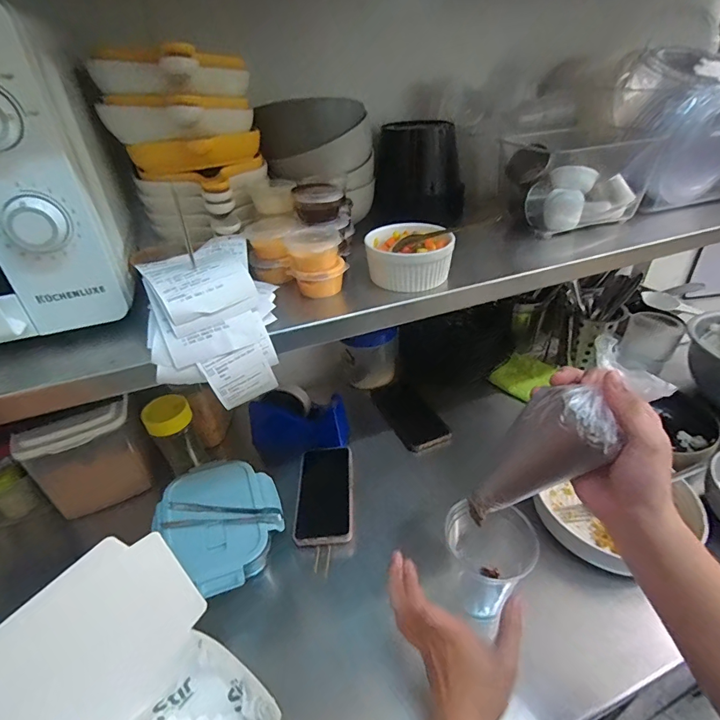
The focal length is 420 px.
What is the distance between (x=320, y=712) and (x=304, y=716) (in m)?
0.018

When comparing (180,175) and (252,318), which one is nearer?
(252,318)

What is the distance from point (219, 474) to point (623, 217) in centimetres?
67.7

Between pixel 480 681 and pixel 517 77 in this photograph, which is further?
pixel 517 77

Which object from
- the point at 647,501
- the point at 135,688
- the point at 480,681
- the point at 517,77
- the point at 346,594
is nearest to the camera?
the point at 647,501

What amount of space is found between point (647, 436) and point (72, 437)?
65.4 cm

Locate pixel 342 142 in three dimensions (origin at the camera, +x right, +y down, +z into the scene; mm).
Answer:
(-23, -290, 560)

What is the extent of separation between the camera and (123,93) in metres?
0.413

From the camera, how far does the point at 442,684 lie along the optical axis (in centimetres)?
35.4

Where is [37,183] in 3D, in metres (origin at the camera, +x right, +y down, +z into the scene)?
(-0.256, -0.140, 0.333)

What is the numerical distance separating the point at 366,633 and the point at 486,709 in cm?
22.5

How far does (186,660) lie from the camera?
0.441 metres

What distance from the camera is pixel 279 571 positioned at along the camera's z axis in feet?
1.869

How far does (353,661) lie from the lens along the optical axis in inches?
19.84

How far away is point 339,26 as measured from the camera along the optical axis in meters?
0.660

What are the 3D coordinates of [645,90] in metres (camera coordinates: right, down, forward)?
(0.390, -0.368, 0.574)

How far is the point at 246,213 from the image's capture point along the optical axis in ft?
1.638

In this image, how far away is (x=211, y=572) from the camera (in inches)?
19.06

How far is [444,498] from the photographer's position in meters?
0.680

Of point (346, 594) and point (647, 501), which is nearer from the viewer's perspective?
point (647, 501)

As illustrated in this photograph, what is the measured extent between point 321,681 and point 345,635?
0.054m

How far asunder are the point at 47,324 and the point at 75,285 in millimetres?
47

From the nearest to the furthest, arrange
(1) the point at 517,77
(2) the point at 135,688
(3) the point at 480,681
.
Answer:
(3) the point at 480,681 < (2) the point at 135,688 < (1) the point at 517,77
